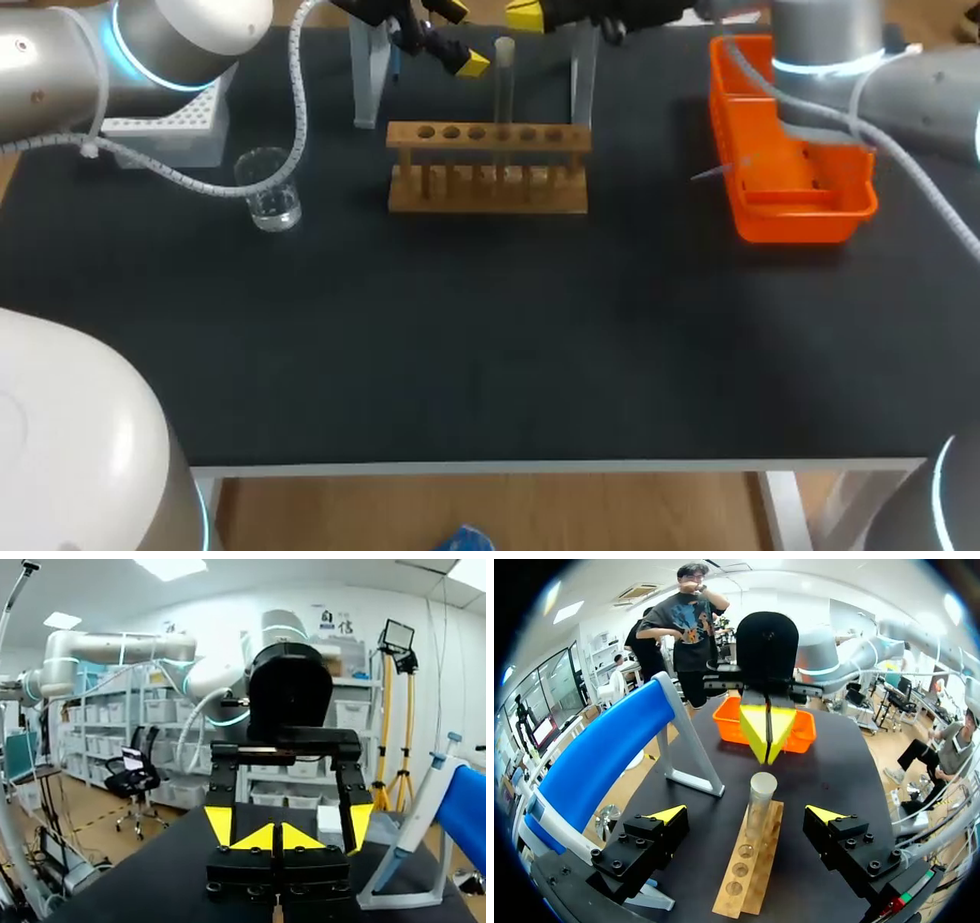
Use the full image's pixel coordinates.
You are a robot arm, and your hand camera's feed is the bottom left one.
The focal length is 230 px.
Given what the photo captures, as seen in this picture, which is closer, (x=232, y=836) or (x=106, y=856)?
(x=232, y=836)

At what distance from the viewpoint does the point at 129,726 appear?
2.370 m

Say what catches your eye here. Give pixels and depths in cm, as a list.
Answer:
- pipette (419, 809): 17.8 cm

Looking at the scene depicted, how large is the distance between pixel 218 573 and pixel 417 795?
268.5 centimetres

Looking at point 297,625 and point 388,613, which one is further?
point 388,613

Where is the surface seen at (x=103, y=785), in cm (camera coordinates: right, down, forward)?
(-200.3, 60.5, 272.9)

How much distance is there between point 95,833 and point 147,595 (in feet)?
9.344

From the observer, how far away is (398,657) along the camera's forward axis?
1586 mm

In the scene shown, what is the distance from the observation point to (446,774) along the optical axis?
16.1 cm

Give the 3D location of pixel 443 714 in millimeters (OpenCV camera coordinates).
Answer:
(2139, -301, 1721)

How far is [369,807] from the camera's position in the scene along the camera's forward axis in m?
0.144

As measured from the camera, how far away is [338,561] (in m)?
1.537

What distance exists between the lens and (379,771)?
1508 millimetres

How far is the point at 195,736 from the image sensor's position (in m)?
2.442

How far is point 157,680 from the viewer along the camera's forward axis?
2.271 meters

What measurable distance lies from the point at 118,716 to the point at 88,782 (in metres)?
1.364

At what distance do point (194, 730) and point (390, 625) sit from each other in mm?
2122

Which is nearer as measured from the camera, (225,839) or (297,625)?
(225,839)
